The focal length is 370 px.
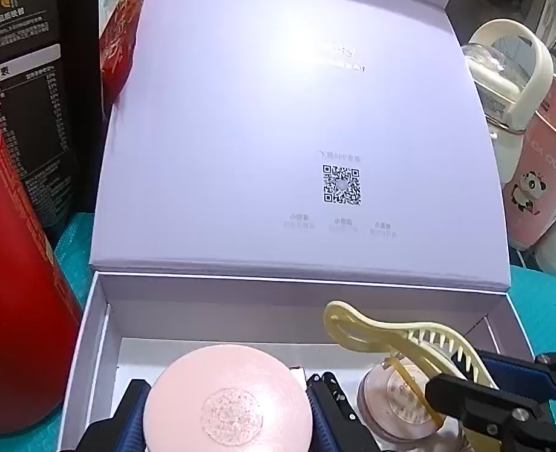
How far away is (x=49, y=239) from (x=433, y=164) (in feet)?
0.783

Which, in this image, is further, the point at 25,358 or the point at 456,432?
the point at 456,432

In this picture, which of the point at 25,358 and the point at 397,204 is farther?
the point at 397,204

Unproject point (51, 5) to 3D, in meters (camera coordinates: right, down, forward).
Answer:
(-0.106, -0.119, 0.139)

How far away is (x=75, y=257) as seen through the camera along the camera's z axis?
0.698 feet

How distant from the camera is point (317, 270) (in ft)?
0.537

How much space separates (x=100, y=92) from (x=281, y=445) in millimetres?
199

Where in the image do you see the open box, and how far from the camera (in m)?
(99,332), 0.144 m

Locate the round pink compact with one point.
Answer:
[229, 423]

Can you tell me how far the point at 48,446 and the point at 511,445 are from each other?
203 millimetres

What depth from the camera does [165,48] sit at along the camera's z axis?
7.10 inches

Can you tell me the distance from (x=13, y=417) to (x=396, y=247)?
0.201 meters

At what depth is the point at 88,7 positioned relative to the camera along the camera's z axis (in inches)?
6.20

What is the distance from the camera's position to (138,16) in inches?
7.10

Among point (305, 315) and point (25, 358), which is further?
point (305, 315)

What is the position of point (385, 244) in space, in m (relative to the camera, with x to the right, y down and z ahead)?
(0.051, 0.008, 0.174)

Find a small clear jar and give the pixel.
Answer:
(402,408)

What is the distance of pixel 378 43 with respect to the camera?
0.698ft

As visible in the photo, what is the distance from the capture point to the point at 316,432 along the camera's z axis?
3.73 inches

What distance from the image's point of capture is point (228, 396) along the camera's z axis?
0.325 ft
